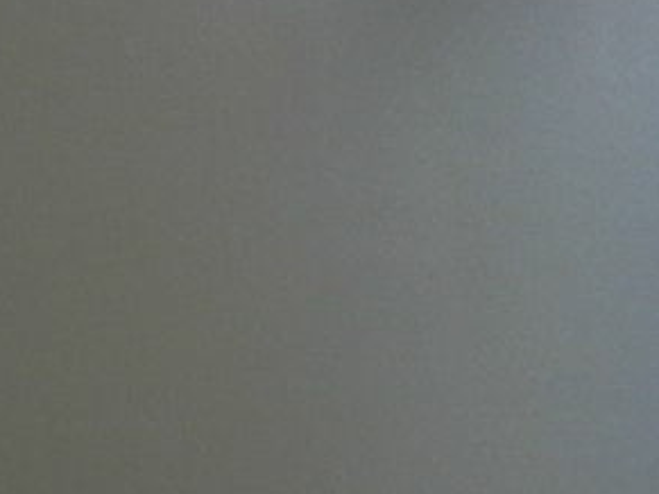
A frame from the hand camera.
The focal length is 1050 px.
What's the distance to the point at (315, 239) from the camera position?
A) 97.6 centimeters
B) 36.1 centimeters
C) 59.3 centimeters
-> B
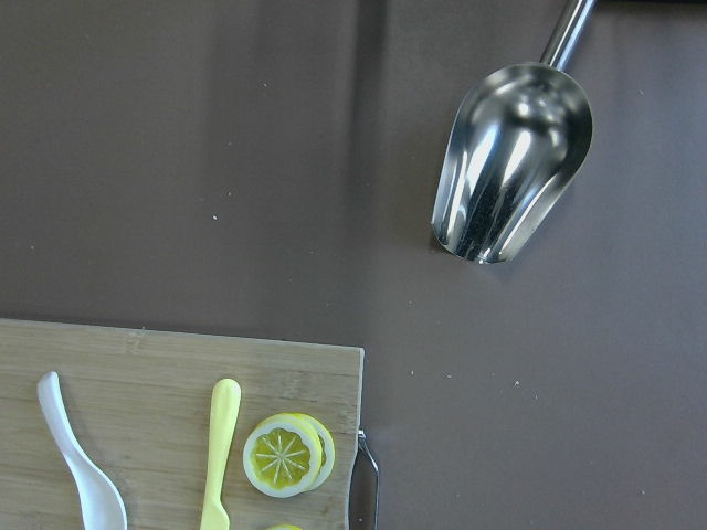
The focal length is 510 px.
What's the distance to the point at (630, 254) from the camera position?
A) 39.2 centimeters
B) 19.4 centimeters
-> A
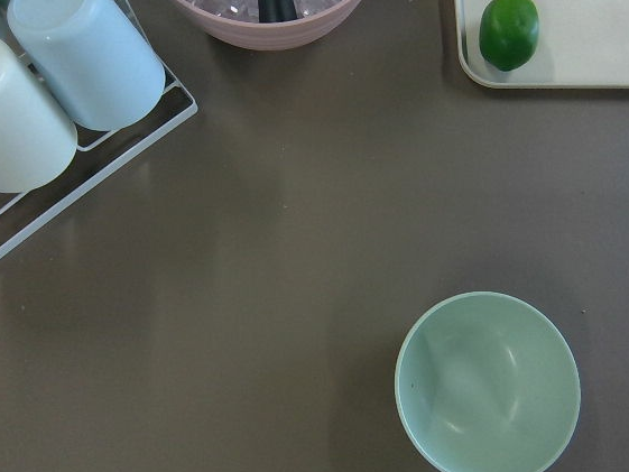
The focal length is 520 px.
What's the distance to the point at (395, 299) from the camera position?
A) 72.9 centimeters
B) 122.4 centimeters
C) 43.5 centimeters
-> C
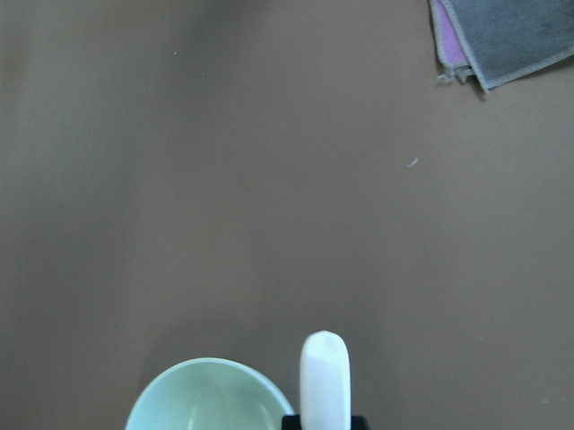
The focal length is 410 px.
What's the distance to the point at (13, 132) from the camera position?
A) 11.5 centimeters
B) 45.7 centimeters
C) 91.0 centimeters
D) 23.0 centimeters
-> B
